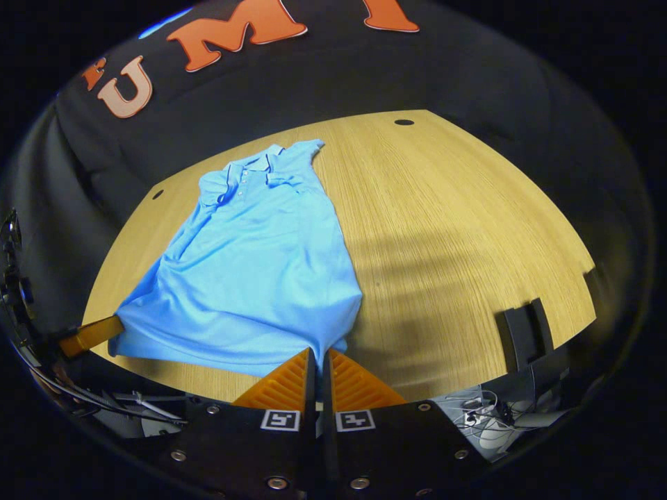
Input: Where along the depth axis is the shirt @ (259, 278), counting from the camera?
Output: about 24.6 centimeters
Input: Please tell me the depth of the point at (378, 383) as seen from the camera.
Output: about 9.5 centimeters
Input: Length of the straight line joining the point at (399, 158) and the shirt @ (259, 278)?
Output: about 32.5 centimeters
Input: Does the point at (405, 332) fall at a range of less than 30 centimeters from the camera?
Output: yes
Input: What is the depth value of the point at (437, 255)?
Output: about 22.4 centimeters
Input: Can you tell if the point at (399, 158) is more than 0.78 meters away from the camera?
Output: no
